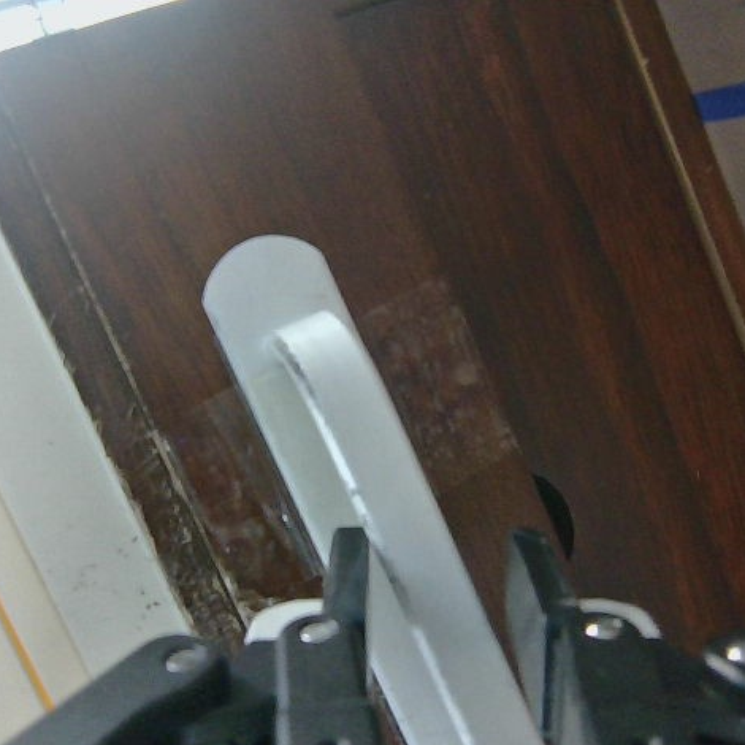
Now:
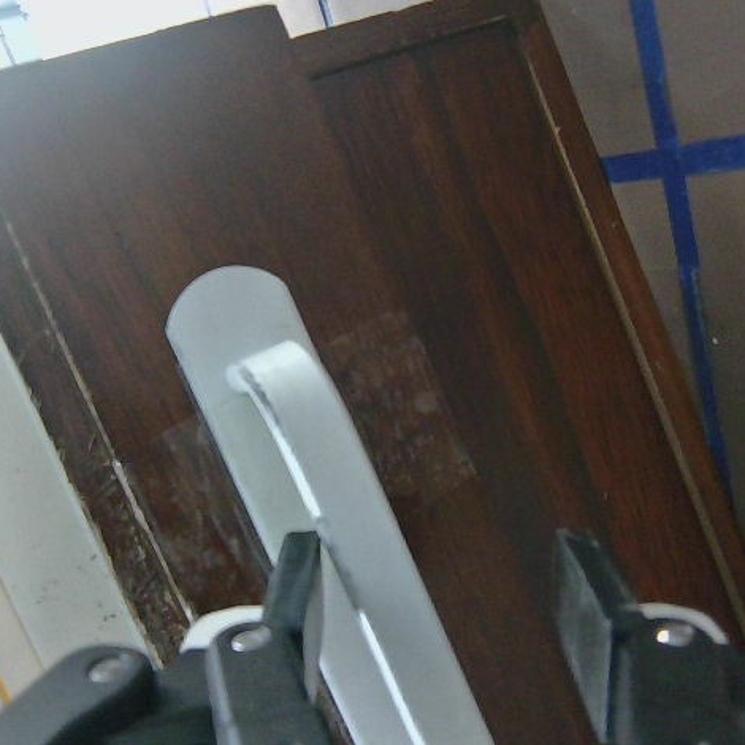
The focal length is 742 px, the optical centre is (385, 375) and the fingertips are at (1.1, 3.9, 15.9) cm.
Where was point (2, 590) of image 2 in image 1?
[37, 577]
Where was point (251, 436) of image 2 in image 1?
[287, 408]
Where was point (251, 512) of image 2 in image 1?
[288, 485]
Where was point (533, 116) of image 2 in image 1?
[618, 48]
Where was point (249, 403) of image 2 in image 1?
[285, 374]
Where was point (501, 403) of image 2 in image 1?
[581, 370]
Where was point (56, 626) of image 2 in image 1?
[95, 615]
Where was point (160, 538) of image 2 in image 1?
[203, 515]
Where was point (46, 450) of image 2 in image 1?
[82, 422]
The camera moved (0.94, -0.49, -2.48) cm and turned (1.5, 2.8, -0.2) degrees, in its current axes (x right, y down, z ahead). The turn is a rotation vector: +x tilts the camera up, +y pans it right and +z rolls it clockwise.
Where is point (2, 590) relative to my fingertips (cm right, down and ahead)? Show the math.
Same point in image 1: (37, 577)
Lens distortion: small, but the parallax is too slight for a reliable depth
Estimated depth: about 21.0 cm
Right of the camera = (x - centre x) * depth / focal length = (2 - 385) * 21.0 / 742 = -10.8 cm
Down from the camera = (y - centre y) * depth / focal length = (590 - 375) * 21.0 / 742 = 6.1 cm
Offset = (right, down, depth) - fingertips = (-10.8, 6.1, 21.0) - (1.1, 3.9, 15.9) = (-11.9, 2.2, 5.1) cm
Between the fingers? no
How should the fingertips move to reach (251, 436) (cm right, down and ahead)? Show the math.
Same point in image 1: (287, 408)
Lens distortion: small
With the camera's turn undone = (287, 408) rotated by (-1.5, -2.8, 0.2) degrees = (250, 427)
Disparity in y = 427 - 436 = -9 px, too small to triangulate
Estimated depth: about 18.6 cm
Right of the camera = (x - centre x) * depth / focal length = (251 - 385) * 18.6 / 742 = -3.4 cm
Down from the camera = (y - centre y) * depth / focal length = (436 - 375) * 18.6 / 742 = 1.5 cm
Offset = (right, down, depth) - fingertips = (-3.4, 1.5, 18.6) - (1.1, 3.9, 15.9) = (-4.5, -2.4, 2.7) cm
Between the fingers? no
